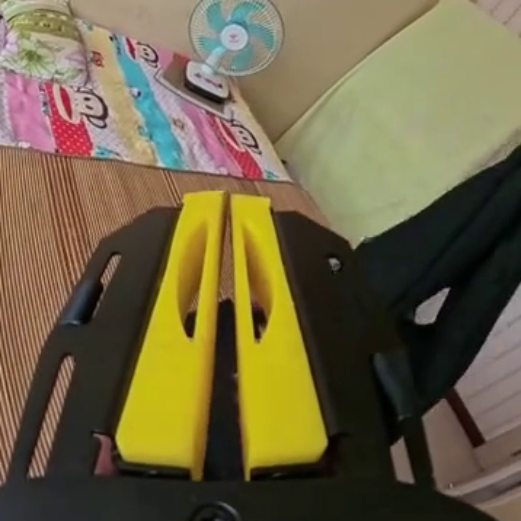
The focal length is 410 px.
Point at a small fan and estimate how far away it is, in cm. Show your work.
Pixel: (235, 32)
Opposite edges: (191, 40), (276, 52)
Span in pixels = √((276 − 191)² + (52 − 40)²) = 86 px
True span ≈ 28.6 cm
Distance = focal length × true span ÷ span in pixels = 410 × 28.6 ÷ 86 = 136.3 cm
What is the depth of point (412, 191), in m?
1.765
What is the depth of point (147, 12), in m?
1.318
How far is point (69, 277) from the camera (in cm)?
61.5
